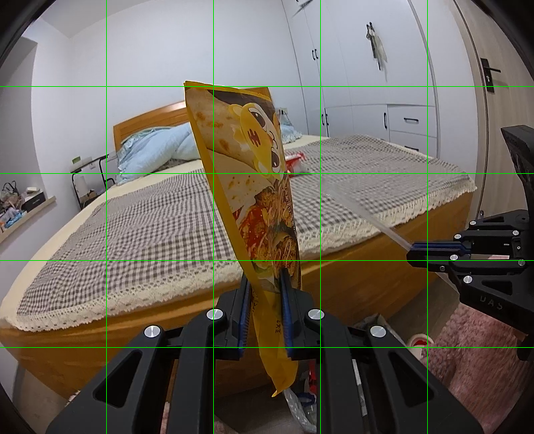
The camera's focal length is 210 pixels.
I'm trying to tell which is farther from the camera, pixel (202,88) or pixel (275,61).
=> Pixel (275,61).
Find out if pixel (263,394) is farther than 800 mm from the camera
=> No.
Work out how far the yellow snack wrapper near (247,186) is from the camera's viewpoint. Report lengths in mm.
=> 90 mm.
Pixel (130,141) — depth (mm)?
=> 1460 mm.
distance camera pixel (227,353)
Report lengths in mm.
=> 63 mm.
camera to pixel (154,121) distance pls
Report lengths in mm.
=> 1656 mm.
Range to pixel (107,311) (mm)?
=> 212 mm.
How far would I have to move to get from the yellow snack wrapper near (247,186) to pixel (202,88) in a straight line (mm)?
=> 52 mm.
